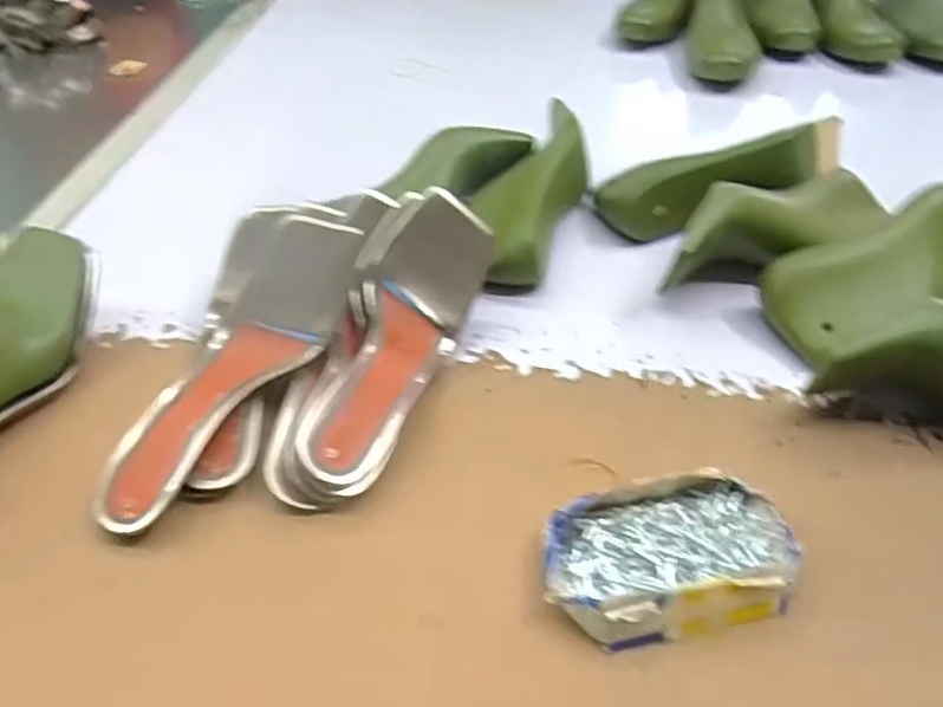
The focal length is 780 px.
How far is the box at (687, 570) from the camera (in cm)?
42.2
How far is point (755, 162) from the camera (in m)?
0.645
